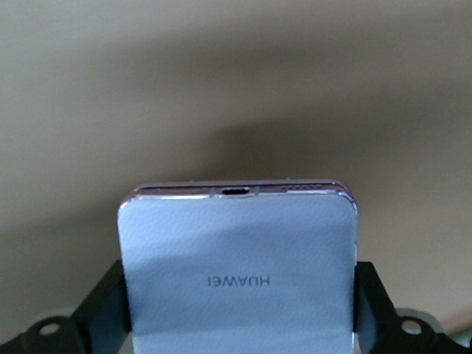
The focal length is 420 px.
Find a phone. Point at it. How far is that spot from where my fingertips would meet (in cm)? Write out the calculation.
Where the fingertips would meet: at (243, 276), depth ≈ 16.4 cm
Phone: at (240, 266), depth ≈ 13.0 cm
Forward = object depth - fingertip depth = 13.0 - 16.4 = -3.4 cm
Right of the fingertips ≈ 0.1 cm
Down from the fingertips ≈ -1.6 cm
Distance = sqrt(forward^2 + right^2 + down^2) = sqrt((-3.4)^2 + 0.1^2 + (-1.6)^2) = 3.8 cm
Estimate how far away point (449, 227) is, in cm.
30.1
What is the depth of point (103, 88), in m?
0.22
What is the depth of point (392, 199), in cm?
28.3
